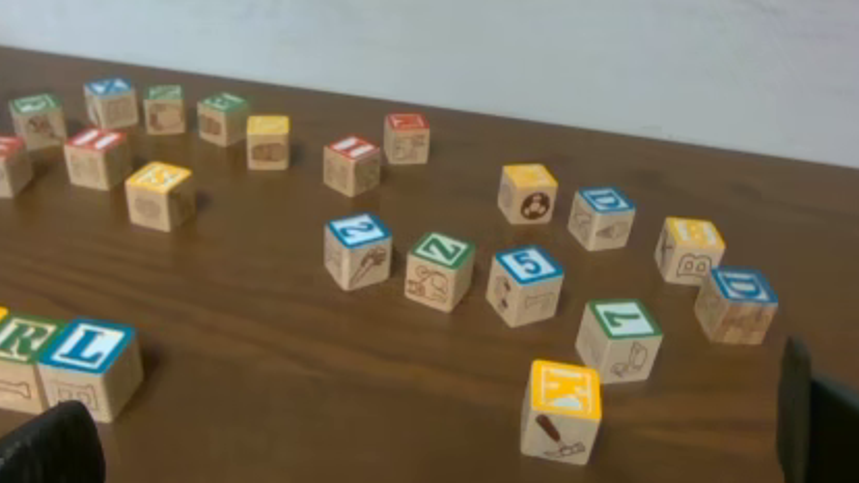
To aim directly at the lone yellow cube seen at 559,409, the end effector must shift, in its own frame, down.
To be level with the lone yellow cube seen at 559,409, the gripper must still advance 15.3 centimeters.
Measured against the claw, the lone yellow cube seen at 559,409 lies right.
